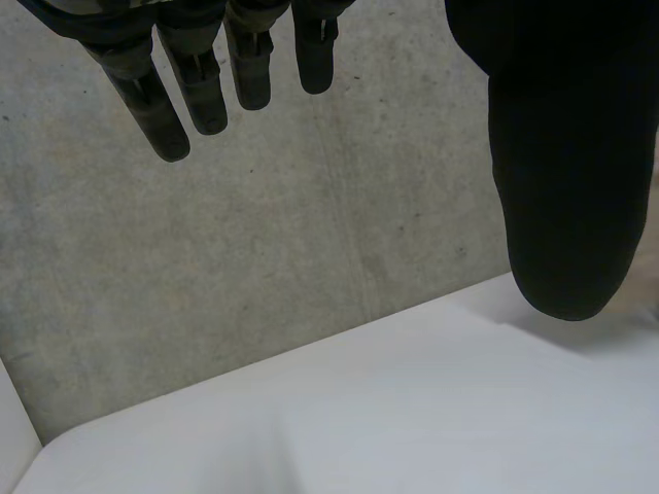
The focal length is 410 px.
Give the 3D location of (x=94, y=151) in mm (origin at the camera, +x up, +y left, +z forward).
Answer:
(146, 348, 591)

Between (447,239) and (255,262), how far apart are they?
36.4cm

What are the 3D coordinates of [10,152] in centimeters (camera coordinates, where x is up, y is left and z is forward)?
(13.8, 45.1, 56.5)

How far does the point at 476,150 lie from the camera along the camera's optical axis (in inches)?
30.03

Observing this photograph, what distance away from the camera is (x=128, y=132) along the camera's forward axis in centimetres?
59.9

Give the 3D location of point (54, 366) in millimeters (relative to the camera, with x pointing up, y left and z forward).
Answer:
(-181, 428, 621)

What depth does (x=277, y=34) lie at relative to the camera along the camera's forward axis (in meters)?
0.639

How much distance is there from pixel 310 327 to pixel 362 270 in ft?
0.461

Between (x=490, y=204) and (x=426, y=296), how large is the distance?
22.1cm

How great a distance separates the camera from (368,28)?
673 millimetres

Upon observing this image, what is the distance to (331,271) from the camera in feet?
2.362

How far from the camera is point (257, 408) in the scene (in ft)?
1.944

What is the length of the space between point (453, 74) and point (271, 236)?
17.31 inches

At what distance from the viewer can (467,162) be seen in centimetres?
76.2

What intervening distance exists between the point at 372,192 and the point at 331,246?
0.120 metres

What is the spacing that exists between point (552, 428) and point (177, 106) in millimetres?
662

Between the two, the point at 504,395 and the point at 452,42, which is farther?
the point at 452,42

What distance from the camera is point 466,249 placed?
2.590 feet

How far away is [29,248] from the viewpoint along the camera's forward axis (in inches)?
23.12
